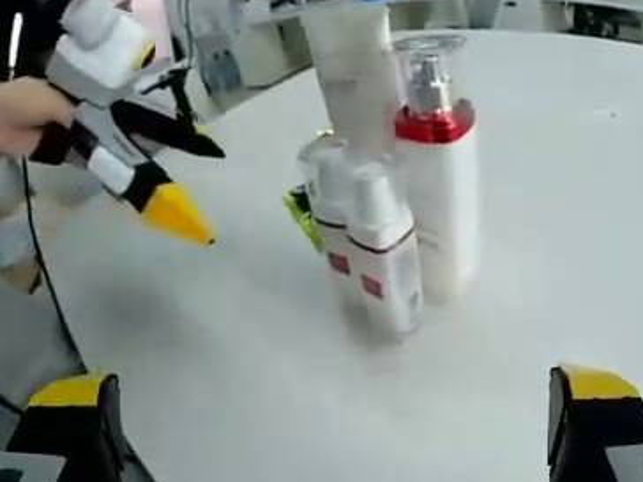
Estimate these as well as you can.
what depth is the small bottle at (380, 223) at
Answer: 17.8cm
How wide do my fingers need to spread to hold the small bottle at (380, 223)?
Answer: 3.2cm
